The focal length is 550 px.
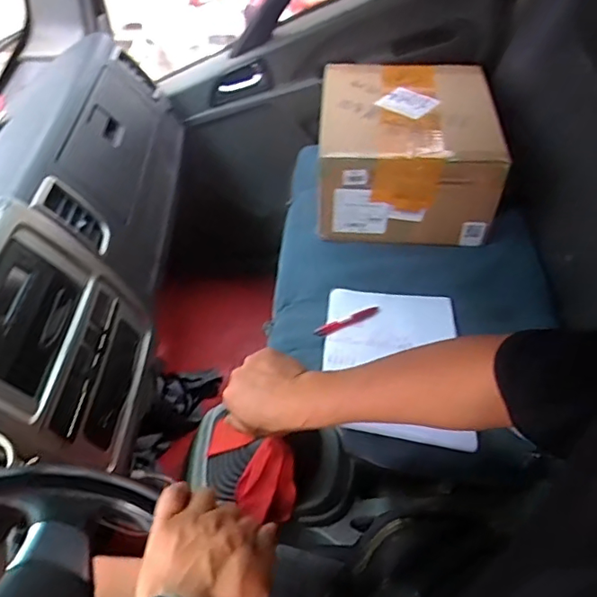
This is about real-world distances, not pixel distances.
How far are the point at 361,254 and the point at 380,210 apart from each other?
0.291 ft

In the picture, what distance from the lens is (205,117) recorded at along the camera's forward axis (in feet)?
4.267

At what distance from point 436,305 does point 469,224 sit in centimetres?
18.0

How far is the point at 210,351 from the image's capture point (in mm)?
1417

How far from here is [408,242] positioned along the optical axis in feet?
3.464

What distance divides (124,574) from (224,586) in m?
0.228

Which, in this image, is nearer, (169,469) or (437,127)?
(437,127)

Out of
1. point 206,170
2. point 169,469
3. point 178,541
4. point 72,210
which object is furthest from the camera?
point 206,170

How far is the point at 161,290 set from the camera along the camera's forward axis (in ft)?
4.654

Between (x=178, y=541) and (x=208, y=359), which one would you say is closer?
(x=178, y=541)

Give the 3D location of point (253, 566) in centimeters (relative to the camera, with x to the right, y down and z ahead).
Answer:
(-3.6, 21.6, 44.5)

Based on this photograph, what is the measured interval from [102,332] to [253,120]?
73.2cm

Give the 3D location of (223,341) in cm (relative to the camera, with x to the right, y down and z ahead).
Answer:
(-19.3, 11.0, 142.0)

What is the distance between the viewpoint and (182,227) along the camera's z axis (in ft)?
4.616

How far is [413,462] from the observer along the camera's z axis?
2.445 feet

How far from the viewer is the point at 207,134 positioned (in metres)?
1.324

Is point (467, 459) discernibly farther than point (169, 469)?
No

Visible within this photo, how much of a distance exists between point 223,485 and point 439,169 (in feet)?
2.006

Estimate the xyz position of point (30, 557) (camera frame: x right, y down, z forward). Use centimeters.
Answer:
(-21.3, 20.6, 43.9)

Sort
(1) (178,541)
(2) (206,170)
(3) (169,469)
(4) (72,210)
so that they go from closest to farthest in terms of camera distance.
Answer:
(1) (178,541) → (4) (72,210) → (3) (169,469) → (2) (206,170)

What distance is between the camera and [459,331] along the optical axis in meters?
0.915

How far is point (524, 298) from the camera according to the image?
0.917 meters

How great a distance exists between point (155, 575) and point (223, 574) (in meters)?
0.053
